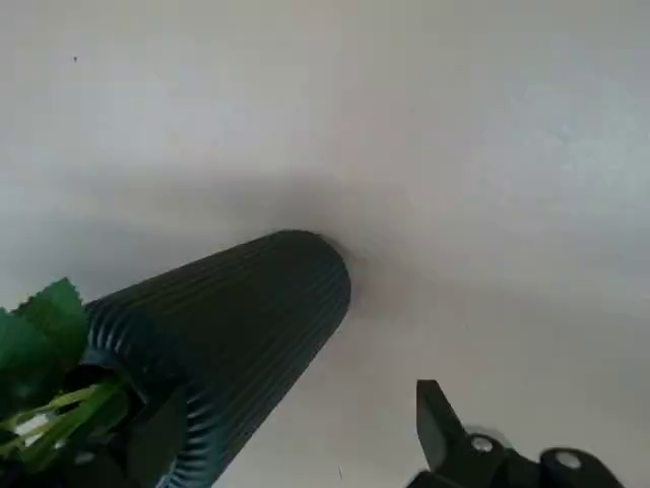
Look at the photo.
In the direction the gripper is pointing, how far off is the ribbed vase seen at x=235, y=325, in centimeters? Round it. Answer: 2
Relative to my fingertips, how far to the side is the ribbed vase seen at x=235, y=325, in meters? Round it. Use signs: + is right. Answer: -0.03
